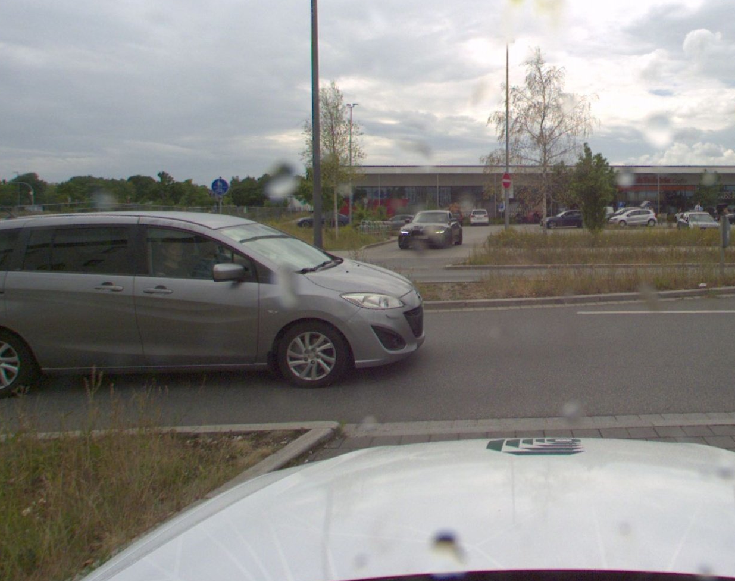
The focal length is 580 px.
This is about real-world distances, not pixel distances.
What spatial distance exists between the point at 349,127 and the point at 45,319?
65.9 ft

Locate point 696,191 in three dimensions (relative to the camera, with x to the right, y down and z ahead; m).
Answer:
(36.68, -10.61, 57.70)

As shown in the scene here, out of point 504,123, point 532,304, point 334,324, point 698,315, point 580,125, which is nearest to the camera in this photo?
point 334,324

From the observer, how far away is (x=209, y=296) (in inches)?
228

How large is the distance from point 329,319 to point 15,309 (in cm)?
266

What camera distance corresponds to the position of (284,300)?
18.5ft

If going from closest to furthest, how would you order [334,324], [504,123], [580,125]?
1. [334,324]
2. [580,125]
3. [504,123]

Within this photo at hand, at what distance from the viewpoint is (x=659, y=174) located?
59407 mm

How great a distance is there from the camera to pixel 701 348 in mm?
5736

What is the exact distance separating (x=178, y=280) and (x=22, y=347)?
144 centimetres

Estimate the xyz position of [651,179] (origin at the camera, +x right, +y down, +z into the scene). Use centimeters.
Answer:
(3432, -1297, 6362)

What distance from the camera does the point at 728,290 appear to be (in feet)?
29.0

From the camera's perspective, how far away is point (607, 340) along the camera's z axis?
6362 mm

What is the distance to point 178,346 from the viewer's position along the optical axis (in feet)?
19.5

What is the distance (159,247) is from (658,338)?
5.66 m

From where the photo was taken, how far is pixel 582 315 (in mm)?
7852

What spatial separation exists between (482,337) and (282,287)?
2.54m

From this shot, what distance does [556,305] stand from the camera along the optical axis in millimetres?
8637

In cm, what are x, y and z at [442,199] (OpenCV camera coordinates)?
(898, -1050, 6768)

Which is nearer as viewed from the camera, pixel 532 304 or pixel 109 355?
pixel 109 355

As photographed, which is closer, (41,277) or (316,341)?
(316,341)

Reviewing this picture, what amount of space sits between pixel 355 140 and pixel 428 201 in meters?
43.8
